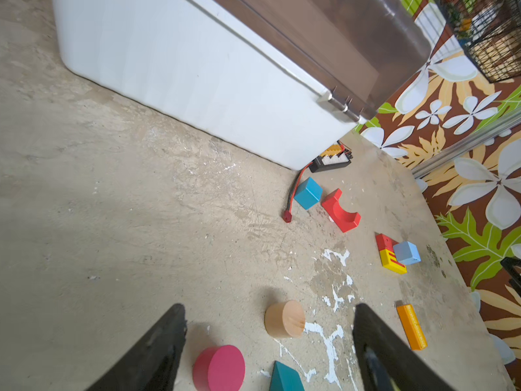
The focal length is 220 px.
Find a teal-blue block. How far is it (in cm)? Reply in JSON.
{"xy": [309, 190], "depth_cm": 32.2}
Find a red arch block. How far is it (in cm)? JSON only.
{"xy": [346, 220], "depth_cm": 36.4}
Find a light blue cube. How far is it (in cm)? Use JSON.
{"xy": [407, 254], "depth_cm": 39.8}
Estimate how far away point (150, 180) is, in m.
0.218
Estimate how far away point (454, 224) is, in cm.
74.2
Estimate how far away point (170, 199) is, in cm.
22.1
